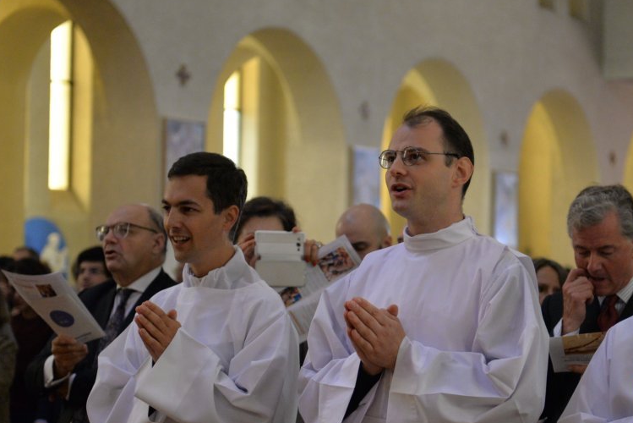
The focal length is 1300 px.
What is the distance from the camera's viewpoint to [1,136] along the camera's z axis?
1538cm

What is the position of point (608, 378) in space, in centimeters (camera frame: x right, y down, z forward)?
(77, 44, 339)

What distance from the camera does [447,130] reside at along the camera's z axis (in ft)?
12.3

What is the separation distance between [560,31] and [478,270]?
16.7m

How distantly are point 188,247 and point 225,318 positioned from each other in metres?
0.24

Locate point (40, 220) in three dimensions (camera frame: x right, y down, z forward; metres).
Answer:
(-3.56, 0.12, 16.96)

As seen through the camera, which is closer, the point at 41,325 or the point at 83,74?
the point at 41,325

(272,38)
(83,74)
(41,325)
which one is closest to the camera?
(41,325)

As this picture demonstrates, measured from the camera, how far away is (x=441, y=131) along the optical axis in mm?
3736

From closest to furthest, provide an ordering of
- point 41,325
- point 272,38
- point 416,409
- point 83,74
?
point 416,409 < point 41,325 < point 272,38 < point 83,74

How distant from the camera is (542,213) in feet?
77.8

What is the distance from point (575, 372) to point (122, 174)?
9056 millimetres

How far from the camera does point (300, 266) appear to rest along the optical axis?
5248 mm

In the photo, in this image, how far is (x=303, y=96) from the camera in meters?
15.0

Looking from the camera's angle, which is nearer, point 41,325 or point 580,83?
point 41,325

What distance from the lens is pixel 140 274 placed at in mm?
5356

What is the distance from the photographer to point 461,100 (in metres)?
17.5

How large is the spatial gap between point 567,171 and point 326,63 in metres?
7.11

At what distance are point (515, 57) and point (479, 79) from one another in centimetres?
121

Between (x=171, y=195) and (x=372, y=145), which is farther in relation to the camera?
(x=372, y=145)

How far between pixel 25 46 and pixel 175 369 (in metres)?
11.6

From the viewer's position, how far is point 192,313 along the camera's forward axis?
396 centimetres

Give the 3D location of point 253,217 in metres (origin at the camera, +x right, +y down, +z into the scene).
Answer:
(-0.27, 0.03, 5.66)
